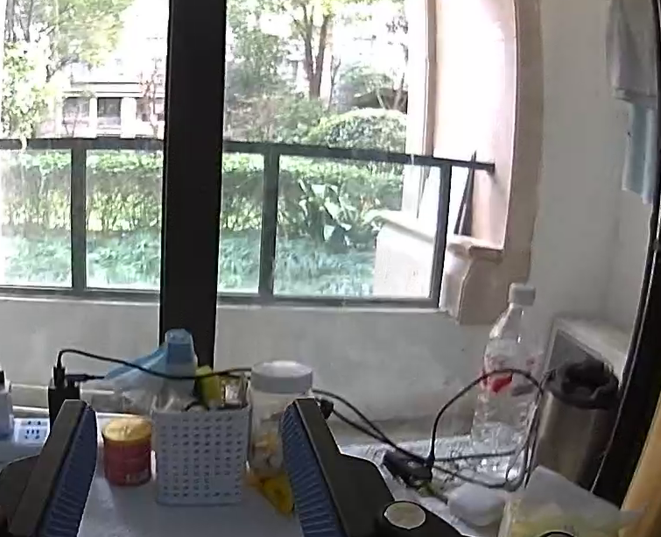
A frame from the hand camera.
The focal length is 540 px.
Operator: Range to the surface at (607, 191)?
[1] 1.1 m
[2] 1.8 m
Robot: 2
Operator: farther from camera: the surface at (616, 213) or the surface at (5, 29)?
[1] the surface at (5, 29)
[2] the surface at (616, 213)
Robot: 2
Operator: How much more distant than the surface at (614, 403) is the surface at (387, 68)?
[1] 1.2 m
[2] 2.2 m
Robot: 1
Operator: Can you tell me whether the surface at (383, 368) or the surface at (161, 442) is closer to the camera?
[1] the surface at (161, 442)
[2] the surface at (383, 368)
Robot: 1
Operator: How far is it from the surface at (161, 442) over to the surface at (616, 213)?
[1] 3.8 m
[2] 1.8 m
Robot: 2
